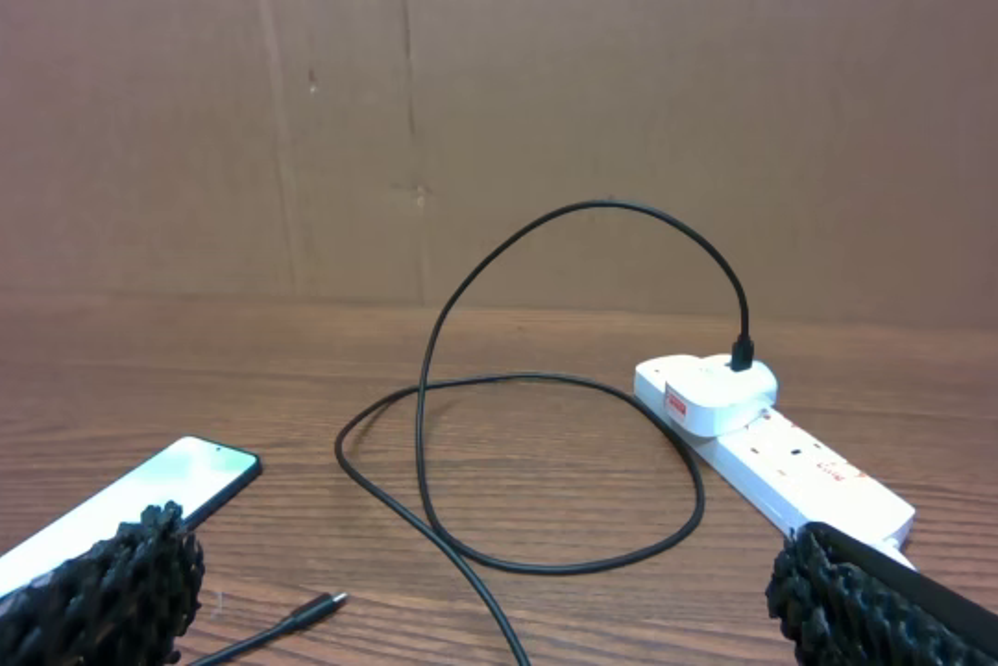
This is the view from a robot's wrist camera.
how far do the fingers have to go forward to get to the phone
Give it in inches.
9.6

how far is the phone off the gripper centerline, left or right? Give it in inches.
left: 7.9

